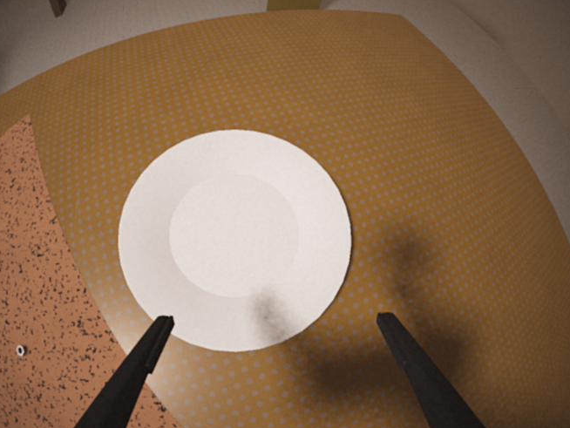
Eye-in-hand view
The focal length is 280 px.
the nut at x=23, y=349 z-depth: 0.155 m
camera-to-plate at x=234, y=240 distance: 0.233 m
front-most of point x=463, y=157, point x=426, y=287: point x=426, y=287
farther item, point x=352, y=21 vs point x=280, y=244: point x=352, y=21
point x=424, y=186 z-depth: 0.293 m
